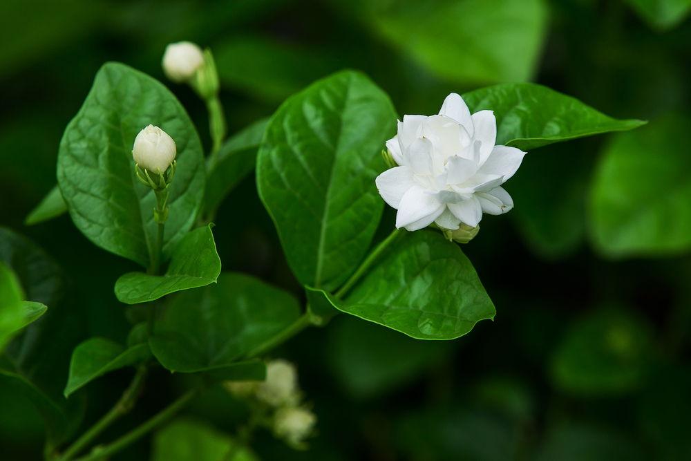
So how far away from us is the green stem at column 367, row 263 in this picture? (Unit: inches) Don't use digits.
twelve inches
Which is the more distant of the white bloom at column 448, row 168 and the small bud cluster?
the small bud cluster
Check whether the distance from the camera to the green leaf at column 325, row 175 is below 6 inches.
no
Estimate the camera's range to the white petal at column 484, row 132. (Unit: inches) Don't use digits.
twelve inches
depth from camera for pixel column 130, row 111
(Unit: inches) Don't use digits.
thirteen inches
